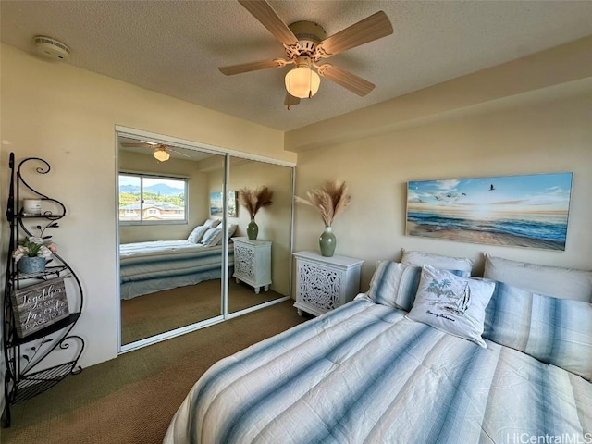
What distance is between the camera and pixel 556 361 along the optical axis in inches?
53.9

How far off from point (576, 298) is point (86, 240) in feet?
11.9

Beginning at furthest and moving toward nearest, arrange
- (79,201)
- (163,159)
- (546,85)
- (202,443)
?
1. (163,159)
2. (79,201)
3. (546,85)
4. (202,443)

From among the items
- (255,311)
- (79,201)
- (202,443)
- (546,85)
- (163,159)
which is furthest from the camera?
(255,311)

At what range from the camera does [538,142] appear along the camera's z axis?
6.16 ft

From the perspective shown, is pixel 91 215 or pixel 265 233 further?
pixel 265 233

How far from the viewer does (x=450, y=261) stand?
2148 millimetres

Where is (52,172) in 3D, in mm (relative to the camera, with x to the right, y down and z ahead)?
(-1877, -381, 1896)

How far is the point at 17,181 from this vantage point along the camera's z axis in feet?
5.71

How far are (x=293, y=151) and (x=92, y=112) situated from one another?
7.45ft

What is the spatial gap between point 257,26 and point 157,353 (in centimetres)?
281

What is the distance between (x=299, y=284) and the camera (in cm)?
318

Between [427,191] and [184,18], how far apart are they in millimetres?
2333

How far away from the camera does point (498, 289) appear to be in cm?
173

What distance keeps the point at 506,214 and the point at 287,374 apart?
2.08m

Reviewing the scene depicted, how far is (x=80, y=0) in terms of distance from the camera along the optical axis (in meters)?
1.31

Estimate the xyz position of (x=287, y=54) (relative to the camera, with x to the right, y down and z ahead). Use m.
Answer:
(-0.05, -1.01, 1.48)

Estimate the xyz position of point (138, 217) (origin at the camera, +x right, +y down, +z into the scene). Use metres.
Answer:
(-1.63, -0.04, 2.54)

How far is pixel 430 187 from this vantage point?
7.80ft

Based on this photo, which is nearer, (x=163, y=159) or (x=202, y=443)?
(x=202, y=443)

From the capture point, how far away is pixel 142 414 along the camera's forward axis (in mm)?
1692

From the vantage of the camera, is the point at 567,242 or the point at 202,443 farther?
the point at 567,242

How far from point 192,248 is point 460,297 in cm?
281
